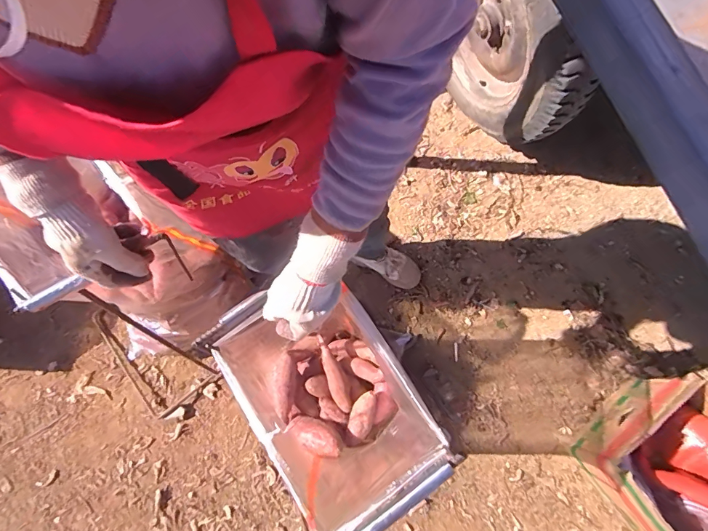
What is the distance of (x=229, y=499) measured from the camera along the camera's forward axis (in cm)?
104.3

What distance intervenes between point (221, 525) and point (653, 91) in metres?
1.208

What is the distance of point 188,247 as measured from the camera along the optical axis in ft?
2.642

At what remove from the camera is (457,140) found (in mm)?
1340

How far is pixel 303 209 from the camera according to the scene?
67.4cm

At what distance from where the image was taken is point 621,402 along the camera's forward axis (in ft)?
3.411

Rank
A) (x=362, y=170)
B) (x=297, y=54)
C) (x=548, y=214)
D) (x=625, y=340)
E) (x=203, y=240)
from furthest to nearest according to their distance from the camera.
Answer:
(x=548, y=214), (x=625, y=340), (x=203, y=240), (x=362, y=170), (x=297, y=54)

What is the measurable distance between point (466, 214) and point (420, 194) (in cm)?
15.7

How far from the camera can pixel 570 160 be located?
4.468 feet

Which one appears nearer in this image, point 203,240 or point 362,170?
point 362,170

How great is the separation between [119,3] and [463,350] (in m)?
1.115

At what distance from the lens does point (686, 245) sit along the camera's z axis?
1193 mm

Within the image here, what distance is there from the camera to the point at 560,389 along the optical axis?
1.110 metres

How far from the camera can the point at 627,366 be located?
1.106 metres

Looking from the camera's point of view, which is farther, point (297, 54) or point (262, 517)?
point (262, 517)

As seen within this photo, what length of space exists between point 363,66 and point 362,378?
2.636 feet

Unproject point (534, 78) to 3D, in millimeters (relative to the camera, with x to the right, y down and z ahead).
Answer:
(420, -434, 945)

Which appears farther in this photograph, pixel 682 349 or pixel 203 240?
pixel 682 349

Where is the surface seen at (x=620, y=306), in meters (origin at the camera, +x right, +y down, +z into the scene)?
(0.761, 0.117, 1.161)

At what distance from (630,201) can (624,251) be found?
167 millimetres

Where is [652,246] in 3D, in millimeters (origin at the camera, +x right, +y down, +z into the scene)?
(891, -55, 1212)

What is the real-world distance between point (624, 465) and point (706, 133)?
2.650 feet

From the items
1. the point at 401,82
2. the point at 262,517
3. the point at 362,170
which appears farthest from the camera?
the point at 262,517
